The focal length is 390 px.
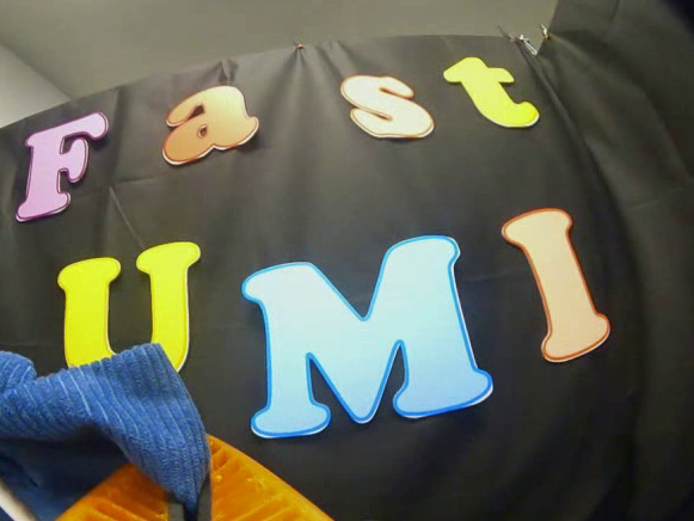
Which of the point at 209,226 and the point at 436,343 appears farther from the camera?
the point at 209,226

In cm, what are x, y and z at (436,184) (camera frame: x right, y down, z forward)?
(17.9, -15.5, 70.5)

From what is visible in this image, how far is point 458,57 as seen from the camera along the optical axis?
2.972 ft

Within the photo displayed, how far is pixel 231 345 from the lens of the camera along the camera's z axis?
0.575m

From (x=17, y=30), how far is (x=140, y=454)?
2788 millimetres

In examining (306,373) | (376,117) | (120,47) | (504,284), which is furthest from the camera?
(120,47)

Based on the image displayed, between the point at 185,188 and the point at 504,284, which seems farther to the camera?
the point at 185,188

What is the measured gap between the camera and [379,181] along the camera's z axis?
70.6 cm

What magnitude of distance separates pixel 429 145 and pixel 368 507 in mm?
722

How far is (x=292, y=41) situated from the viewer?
235.8 cm

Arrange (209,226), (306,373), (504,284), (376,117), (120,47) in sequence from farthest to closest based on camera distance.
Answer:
(120,47), (376,117), (209,226), (504,284), (306,373)

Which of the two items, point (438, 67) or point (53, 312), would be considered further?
point (438, 67)

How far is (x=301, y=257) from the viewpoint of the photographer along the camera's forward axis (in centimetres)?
63.2

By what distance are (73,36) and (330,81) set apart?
6.992 ft

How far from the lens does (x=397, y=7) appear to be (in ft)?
6.992

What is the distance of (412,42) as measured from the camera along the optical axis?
3.070ft

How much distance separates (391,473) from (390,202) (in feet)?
1.617

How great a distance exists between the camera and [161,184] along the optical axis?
742 millimetres

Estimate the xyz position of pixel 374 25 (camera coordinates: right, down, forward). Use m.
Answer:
(0.402, -1.861, 2.311)

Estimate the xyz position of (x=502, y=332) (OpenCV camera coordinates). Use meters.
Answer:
(0.260, 0.122, 0.571)

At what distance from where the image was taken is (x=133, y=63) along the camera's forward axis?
2.118 metres

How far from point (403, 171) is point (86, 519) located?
731mm

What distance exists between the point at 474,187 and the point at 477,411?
0.439 meters
